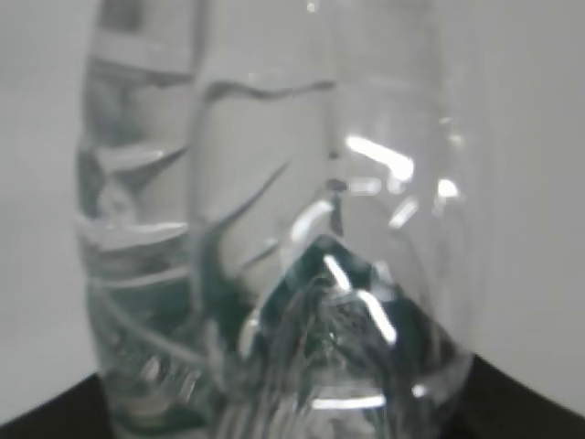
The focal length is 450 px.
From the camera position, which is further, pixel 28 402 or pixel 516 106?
pixel 516 106

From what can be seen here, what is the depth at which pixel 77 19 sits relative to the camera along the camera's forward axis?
28.1 centimetres

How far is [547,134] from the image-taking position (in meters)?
0.331

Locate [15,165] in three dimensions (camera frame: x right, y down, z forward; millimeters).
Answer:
(-153, -20, 247)

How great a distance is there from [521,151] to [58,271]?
12.96 inches

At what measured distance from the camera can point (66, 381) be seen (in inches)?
11.68

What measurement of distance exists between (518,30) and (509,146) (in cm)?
10.0

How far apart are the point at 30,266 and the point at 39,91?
10.1 cm

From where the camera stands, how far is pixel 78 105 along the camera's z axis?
28.7 cm

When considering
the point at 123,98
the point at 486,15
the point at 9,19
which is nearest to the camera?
the point at 9,19

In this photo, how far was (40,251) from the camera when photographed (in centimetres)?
26.9

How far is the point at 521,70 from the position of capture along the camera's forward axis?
1.139 feet

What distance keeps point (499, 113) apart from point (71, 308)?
0.336 meters

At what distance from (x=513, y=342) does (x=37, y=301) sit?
308 mm

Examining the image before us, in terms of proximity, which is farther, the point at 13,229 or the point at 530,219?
the point at 530,219

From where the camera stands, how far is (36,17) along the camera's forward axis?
25.2cm

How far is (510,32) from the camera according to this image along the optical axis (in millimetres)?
364

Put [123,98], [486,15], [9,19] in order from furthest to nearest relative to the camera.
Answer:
[486,15] → [123,98] → [9,19]

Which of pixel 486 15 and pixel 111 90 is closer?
pixel 111 90

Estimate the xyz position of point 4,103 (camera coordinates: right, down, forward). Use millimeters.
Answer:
(-153, -52, 238)

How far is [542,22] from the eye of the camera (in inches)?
14.11

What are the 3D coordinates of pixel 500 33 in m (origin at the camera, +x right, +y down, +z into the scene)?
(0.167, -0.137, 0.366)

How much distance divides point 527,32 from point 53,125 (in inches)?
13.90
